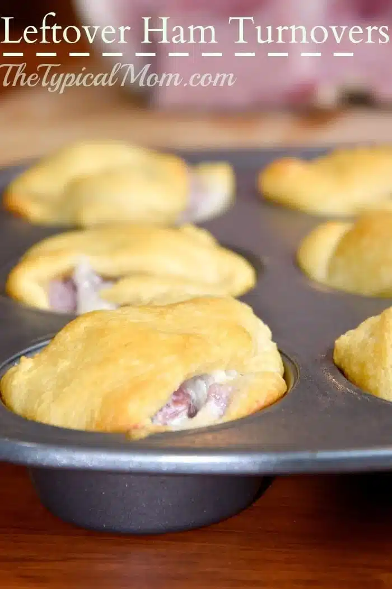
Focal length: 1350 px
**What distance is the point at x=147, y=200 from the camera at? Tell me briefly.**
About 500 mm from the camera.

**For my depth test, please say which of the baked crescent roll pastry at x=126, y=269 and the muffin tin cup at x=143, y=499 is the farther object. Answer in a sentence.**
The baked crescent roll pastry is the farther one.

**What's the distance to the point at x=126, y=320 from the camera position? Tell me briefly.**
Roughly 350 mm from the viewpoint.

